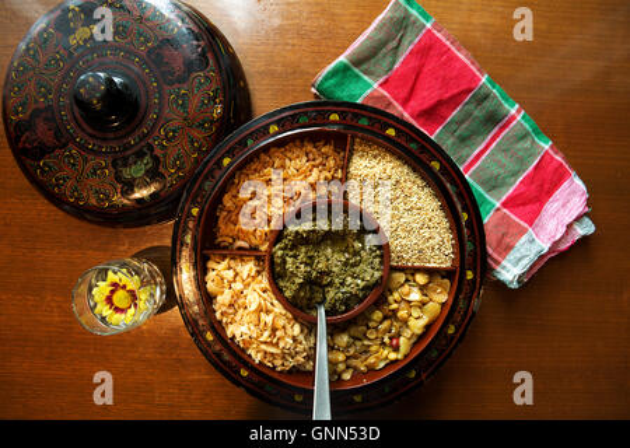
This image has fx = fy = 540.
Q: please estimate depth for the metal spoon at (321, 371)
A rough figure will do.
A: The camera is 48cm from the metal spoon at (321, 371).
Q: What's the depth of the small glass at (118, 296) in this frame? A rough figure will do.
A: Maybe 54cm.
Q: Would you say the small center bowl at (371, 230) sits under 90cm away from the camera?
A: yes
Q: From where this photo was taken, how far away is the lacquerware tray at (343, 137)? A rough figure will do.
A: The depth is 54cm.
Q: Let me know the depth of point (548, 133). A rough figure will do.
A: About 62cm from the camera.
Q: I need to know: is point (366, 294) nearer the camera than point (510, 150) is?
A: yes
